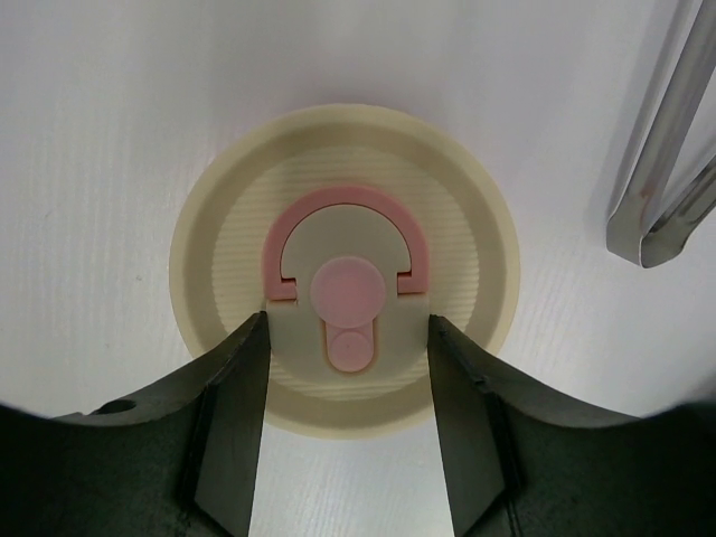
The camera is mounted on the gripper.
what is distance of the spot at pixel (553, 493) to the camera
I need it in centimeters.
6.0cm
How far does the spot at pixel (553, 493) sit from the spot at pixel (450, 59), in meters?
0.175m
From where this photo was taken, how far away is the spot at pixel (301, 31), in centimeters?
17.9cm
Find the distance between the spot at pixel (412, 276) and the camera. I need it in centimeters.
14.0cm
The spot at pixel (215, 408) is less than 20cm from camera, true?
yes
